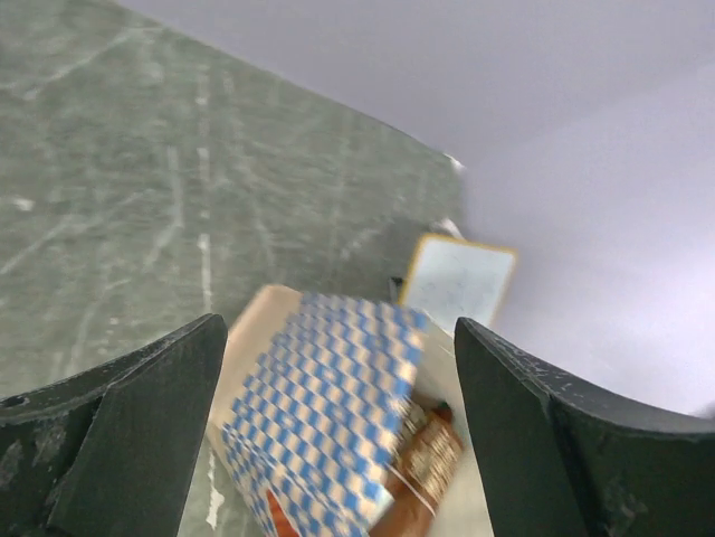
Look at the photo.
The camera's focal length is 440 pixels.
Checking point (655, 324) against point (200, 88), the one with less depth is point (200, 88).
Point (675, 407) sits 696mm from the camera.
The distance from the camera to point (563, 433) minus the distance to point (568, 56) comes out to -609mm.
